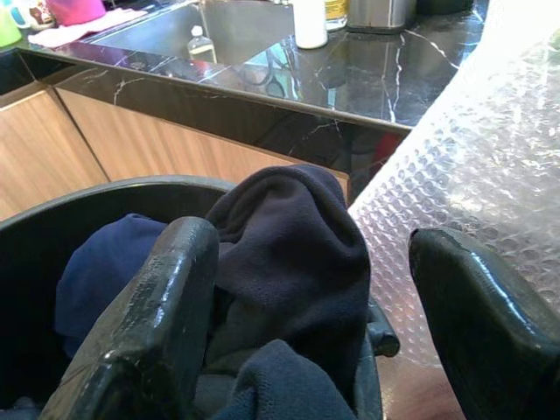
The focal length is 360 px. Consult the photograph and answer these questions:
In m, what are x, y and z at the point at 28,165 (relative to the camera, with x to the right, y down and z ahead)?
(-0.679, -0.114, 0.933)

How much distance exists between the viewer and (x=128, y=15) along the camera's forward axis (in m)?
0.992

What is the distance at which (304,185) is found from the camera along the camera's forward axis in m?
0.155

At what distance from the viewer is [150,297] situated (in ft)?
0.207

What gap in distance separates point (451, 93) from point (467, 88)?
1.4 centimetres

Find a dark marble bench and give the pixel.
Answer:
(333,79)

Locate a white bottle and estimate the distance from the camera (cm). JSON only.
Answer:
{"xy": [308, 22], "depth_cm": 61.6}

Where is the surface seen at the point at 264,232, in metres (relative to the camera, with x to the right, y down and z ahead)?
(-0.009, 0.010, 0.148)

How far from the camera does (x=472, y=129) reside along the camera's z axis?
0.605ft

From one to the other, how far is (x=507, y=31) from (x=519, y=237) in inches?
4.03

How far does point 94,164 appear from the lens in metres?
1.008

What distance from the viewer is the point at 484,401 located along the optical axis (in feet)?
0.229

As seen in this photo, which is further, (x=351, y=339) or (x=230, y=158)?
(x=230, y=158)

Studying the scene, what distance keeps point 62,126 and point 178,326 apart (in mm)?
1088

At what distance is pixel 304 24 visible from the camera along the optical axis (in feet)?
2.035

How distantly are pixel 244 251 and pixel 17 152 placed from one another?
1041 millimetres

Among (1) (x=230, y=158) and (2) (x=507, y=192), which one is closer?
(2) (x=507, y=192)

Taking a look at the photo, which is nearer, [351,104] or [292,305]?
[292,305]

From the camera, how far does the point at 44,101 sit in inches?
36.29
